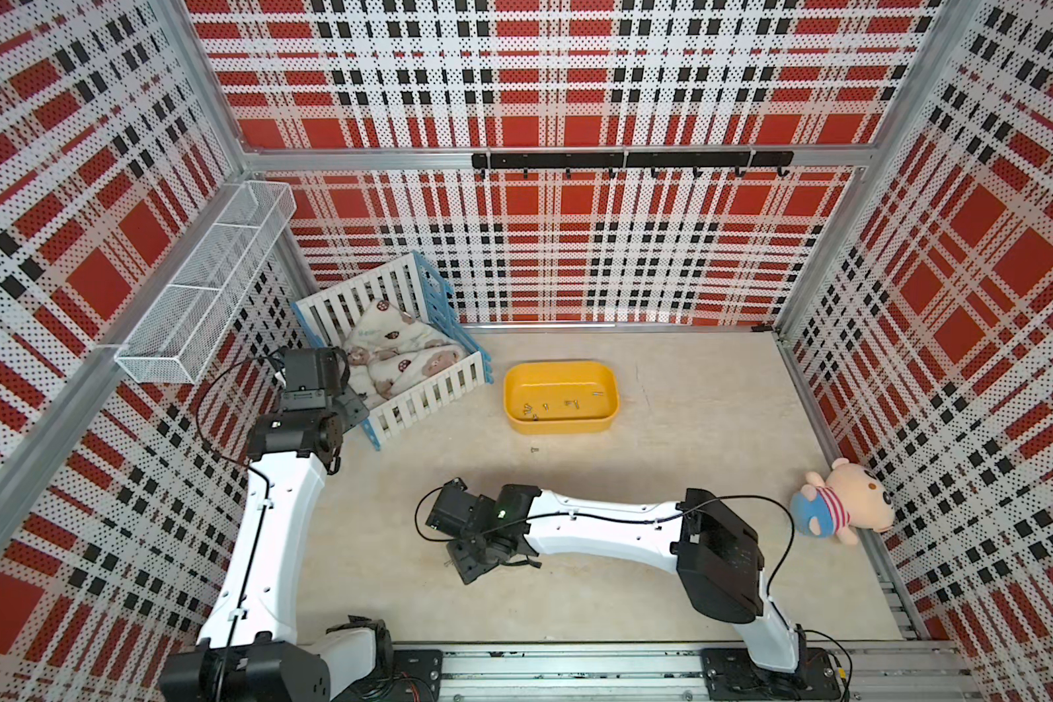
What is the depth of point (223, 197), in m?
0.853
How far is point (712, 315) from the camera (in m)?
1.266
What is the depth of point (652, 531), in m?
0.501
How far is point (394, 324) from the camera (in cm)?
114.4
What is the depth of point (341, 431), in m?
0.576
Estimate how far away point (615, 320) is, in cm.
128.8
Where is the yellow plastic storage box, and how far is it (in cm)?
(541, 397), 108.9 cm
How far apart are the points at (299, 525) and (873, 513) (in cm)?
91.7
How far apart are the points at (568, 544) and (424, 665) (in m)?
0.394
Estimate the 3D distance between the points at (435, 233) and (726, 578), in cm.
89.3
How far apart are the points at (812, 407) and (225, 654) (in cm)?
118.1
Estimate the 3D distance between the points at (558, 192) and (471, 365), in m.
0.407
